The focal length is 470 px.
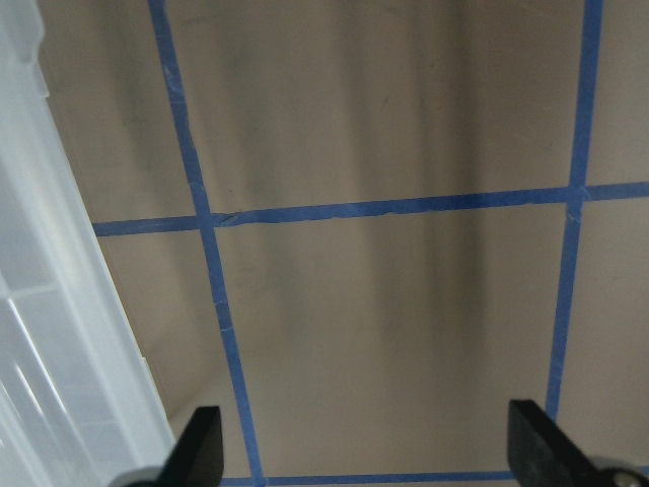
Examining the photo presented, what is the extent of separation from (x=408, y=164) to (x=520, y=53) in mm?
87

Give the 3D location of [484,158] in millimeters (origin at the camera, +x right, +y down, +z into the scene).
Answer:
(94, -50, 287)

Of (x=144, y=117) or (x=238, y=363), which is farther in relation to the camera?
(x=238, y=363)

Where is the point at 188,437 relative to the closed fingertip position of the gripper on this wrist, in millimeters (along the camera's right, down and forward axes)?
(-49, -8, -35)

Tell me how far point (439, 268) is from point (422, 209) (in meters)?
0.04

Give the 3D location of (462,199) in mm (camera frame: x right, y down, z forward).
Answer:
(84, -26, 297)

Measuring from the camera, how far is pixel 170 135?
290 mm

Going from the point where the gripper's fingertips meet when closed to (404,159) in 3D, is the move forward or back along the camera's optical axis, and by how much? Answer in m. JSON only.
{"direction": "forward", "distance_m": 0.130}

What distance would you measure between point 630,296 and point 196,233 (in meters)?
0.30

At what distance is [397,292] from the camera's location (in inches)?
12.82

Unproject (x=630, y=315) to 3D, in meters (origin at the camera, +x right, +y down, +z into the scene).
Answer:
(0.207, 0.052, 0.323)

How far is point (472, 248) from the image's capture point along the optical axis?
1.016 feet

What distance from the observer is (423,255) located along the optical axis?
0.31 meters

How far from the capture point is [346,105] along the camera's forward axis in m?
0.28

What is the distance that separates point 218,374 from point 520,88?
28.8 cm

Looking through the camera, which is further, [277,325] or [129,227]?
[277,325]

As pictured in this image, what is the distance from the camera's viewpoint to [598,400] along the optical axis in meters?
0.35

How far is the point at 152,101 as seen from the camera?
0.28 meters

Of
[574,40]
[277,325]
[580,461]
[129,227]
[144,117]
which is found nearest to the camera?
[580,461]

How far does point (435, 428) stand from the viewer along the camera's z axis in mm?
371

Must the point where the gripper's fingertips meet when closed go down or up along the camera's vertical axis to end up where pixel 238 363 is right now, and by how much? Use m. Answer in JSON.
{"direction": "down", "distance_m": 0.034}

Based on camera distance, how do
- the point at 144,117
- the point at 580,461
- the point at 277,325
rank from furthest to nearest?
the point at 277,325, the point at 144,117, the point at 580,461

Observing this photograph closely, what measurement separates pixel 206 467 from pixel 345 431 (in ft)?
0.89

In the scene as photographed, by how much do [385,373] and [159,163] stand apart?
0.22 metres

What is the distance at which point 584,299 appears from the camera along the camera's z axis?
1.050ft

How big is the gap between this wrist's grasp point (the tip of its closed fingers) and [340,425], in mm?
233

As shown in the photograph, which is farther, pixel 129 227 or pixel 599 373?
pixel 599 373
